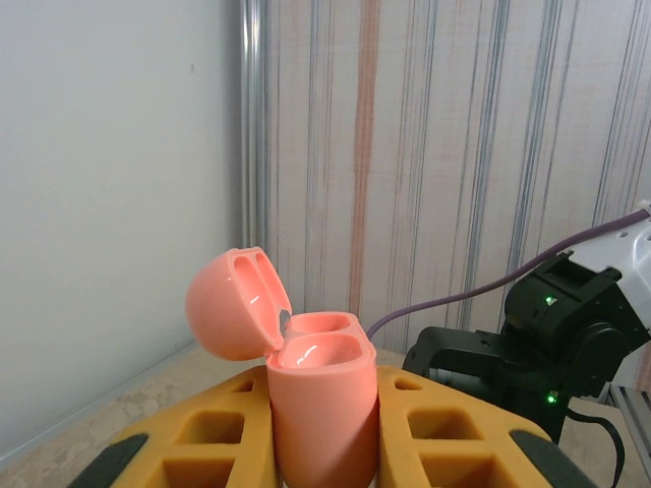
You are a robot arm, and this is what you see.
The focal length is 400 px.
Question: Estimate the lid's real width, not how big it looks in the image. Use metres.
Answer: About 0.020 metres

